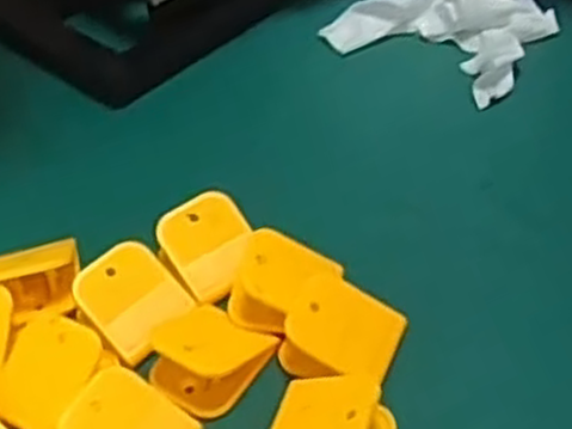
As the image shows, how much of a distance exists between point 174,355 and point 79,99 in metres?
0.262

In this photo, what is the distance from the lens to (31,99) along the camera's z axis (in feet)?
2.128

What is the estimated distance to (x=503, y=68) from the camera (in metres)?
0.605

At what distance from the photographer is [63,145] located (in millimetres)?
632

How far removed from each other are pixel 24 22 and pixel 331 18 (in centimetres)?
23.0

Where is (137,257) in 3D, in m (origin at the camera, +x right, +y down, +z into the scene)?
(-0.079, 0.022, 0.502)

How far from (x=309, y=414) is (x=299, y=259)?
8.3 cm

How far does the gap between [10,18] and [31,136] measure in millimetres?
122

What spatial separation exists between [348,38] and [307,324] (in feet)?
0.936

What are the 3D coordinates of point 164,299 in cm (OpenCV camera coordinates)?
(-6.3, 4.4, 49.2)

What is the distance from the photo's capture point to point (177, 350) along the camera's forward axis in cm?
45.3

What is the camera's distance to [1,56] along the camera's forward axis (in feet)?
2.222

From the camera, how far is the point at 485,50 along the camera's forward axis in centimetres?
63.8

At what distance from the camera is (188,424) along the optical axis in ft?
1.455

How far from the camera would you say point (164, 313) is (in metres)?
0.488

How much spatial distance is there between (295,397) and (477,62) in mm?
284

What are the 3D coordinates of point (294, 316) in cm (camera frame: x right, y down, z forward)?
(0.4, 4.9, 45.8)

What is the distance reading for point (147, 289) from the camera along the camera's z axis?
493 millimetres
